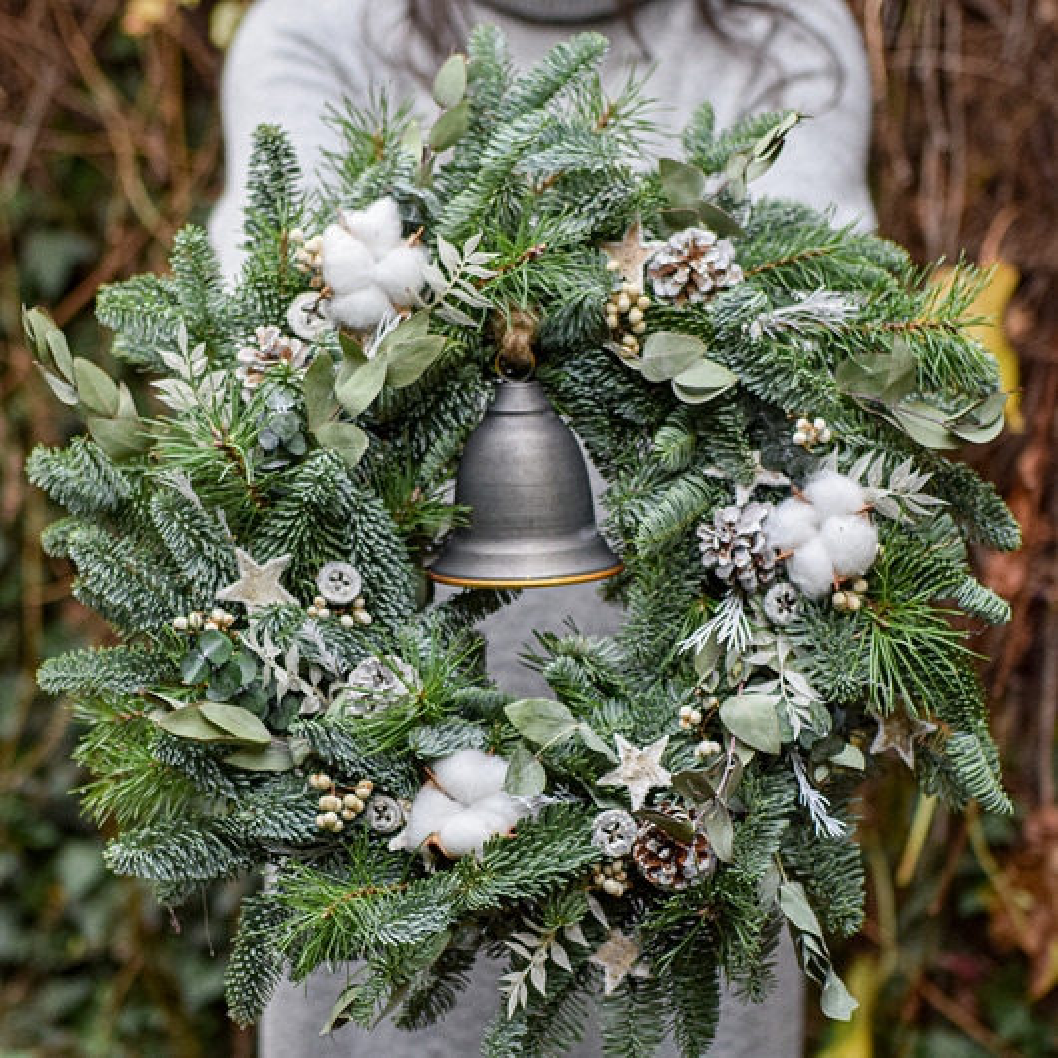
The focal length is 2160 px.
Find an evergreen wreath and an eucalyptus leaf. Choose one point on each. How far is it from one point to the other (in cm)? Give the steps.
Evergreen wreath: at (394, 691), depth ≈ 107.7 cm
Eucalyptus leaf: at (320, 390), depth ≈ 106.4 cm
Offset across the image ≈ 15.3 cm
Depth offset = 107.7 - 106.4 = 1.3 cm
Distance = sqrt(offset across the image^2 + depth offset^2) = sqrt(15.3^2 + 1.3^2) = 15.4 cm
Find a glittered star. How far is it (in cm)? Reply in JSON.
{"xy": [258, 583], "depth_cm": 107.3}
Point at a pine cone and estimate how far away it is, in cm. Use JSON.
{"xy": [693, 266], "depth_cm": 111.0}
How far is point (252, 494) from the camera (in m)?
1.089
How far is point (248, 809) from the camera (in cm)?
107.1
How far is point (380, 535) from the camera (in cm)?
109.8
